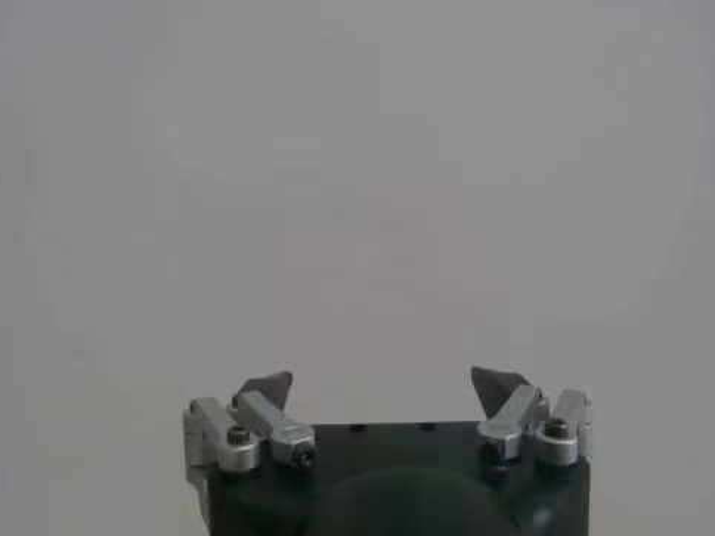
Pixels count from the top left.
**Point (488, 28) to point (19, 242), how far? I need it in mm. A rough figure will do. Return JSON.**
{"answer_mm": 489}

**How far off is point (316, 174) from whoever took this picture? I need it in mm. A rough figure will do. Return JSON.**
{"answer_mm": 449}

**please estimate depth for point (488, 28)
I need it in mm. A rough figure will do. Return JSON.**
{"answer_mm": 467}

